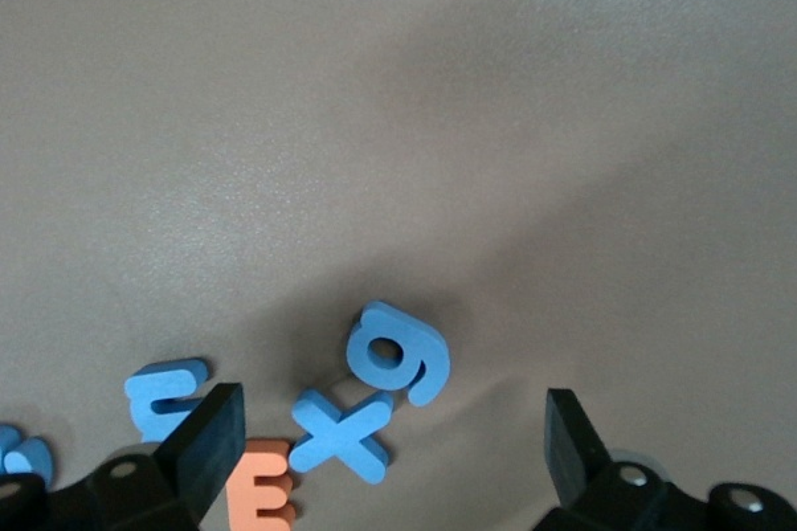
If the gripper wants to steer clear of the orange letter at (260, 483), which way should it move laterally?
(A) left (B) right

B

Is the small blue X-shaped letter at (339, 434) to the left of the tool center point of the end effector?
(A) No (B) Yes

B

